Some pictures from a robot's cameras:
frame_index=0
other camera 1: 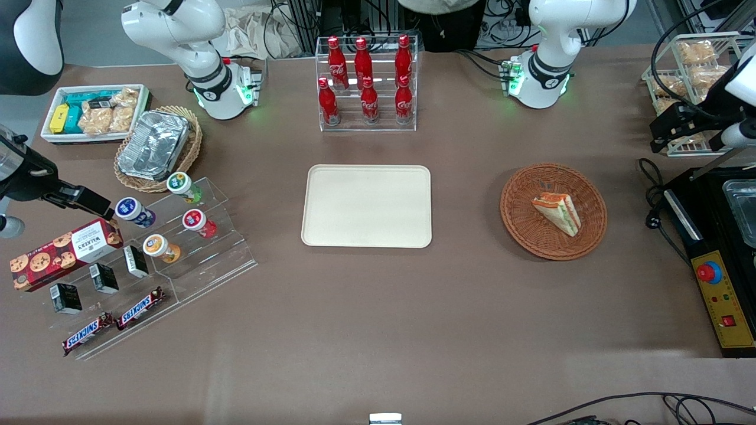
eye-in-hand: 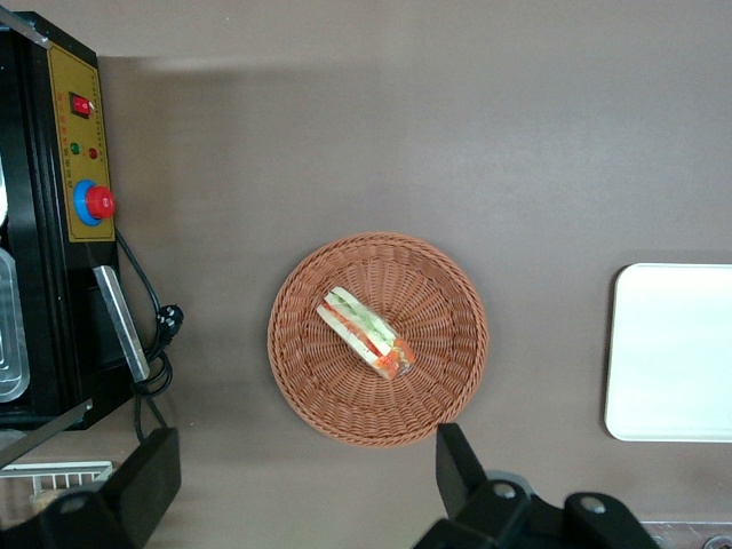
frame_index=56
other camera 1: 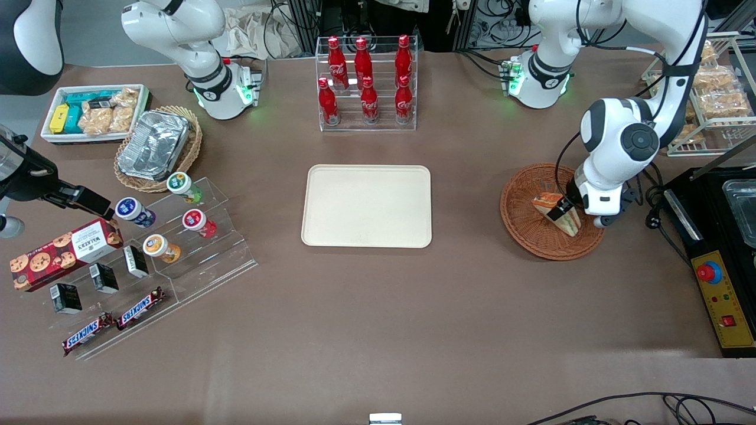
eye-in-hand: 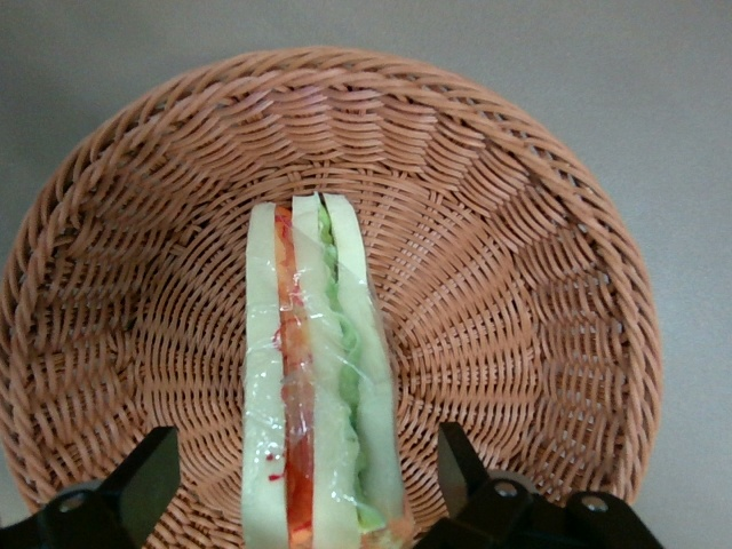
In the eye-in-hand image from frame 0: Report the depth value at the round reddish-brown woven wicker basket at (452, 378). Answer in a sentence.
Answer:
The round reddish-brown woven wicker basket at (452, 378) sits 62.0 cm from the camera.
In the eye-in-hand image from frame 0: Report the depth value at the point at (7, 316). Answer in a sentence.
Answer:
The distance from the camera to the point at (7, 316) is 50.4 cm.
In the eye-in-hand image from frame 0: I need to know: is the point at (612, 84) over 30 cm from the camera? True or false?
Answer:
true
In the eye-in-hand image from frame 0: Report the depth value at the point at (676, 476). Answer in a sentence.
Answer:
The camera sees the point at (676, 476) at a depth of 66.7 cm.
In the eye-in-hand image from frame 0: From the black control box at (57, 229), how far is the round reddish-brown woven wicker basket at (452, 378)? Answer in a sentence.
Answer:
The Euclidean distance from the black control box at (57, 229) to the round reddish-brown woven wicker basket at (452, 378) measures 52.3 cm.
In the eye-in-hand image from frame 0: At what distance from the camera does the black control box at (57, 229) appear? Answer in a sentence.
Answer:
Looking through the camera, the black control box at (57, 229) is about 50.2 cm away.
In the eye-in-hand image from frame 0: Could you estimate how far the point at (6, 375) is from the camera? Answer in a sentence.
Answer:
Looking through the camera, the point at (6, 375) is about 50.8 cm away.
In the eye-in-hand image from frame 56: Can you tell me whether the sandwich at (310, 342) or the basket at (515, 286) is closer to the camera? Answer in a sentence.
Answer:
Comparing how far the sandwich at (310, 342) and the basket at (515, 286) are from the camera, the nearer is the sandwich.
